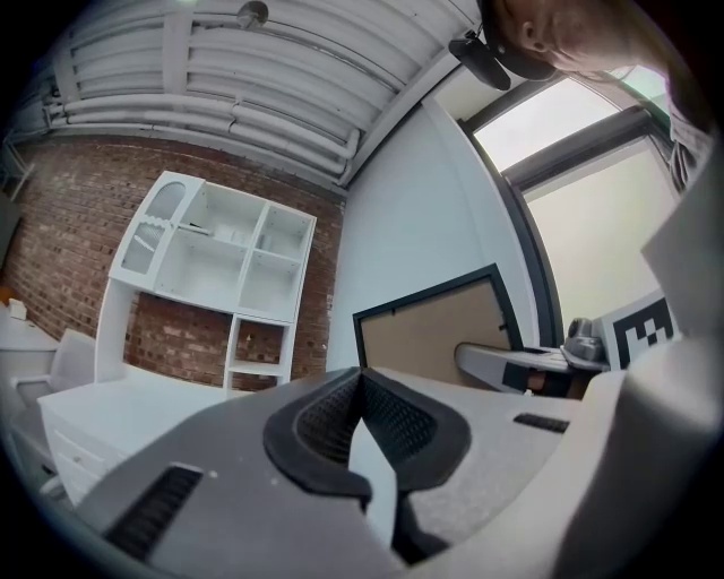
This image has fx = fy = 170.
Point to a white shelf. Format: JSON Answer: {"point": [221, 271]}
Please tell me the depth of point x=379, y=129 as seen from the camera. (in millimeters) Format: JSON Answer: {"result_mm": 1137}
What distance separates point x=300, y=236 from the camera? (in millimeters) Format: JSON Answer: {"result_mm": 1175}
